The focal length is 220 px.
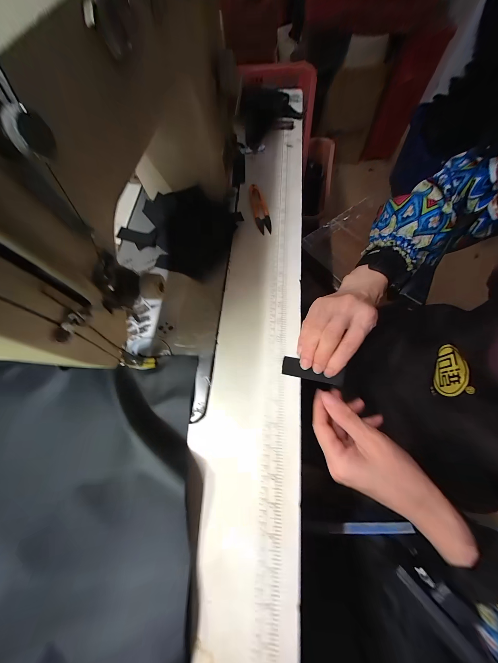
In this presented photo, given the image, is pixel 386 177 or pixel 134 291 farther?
pixel 386 177

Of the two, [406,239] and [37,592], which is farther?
[406,239]

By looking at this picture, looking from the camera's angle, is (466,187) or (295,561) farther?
(466,187)

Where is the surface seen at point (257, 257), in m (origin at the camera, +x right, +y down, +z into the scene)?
(0.012, -0.115, 0.332)

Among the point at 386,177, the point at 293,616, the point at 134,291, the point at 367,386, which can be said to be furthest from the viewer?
the point at 386,177

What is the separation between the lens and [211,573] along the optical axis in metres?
0.205

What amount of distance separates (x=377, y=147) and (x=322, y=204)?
0.837 metres

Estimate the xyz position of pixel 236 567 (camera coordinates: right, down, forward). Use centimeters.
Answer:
(-1.3, 22.5, 20.5)

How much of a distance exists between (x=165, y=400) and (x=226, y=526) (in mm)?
143

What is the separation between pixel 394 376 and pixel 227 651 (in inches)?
14.89

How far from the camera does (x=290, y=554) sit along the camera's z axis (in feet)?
0.683

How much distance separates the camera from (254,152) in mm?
413

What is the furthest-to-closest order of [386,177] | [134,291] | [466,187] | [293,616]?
[386,177] > [466,187] > [293,616] > [134,291]

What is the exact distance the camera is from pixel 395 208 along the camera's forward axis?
30.4 cm

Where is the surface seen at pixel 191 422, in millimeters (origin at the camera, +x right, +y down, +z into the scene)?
(-68, 107, 253)

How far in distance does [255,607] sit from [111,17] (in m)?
0.448

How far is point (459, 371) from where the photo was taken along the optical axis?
259 mm

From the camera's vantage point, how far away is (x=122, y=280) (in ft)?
0.512

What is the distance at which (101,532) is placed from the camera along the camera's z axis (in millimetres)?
206

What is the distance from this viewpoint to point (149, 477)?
0.708ft

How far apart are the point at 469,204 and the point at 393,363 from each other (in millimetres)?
235

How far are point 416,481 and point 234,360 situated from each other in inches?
8.08

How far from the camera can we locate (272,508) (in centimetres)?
22.2
